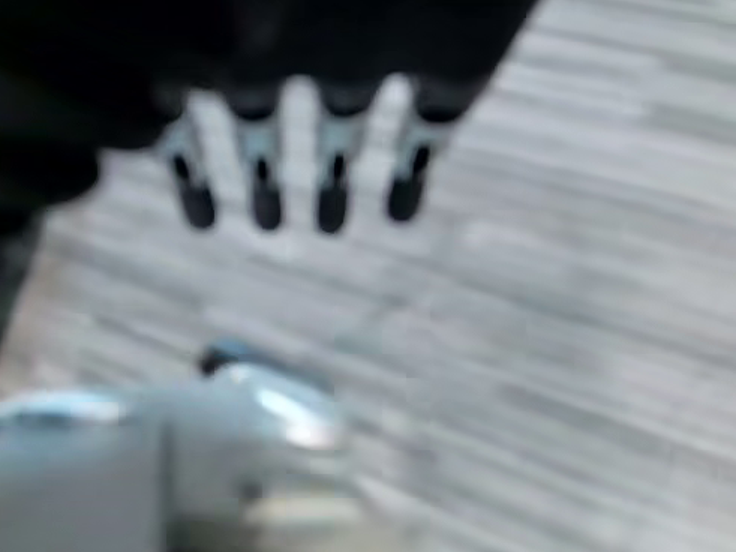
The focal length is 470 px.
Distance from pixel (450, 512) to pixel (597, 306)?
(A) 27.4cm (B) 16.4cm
A
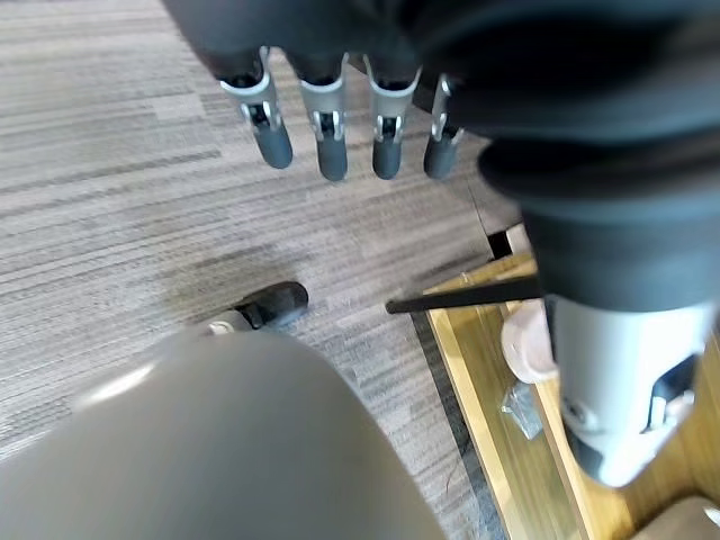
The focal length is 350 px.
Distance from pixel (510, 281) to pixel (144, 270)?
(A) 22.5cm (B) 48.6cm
B
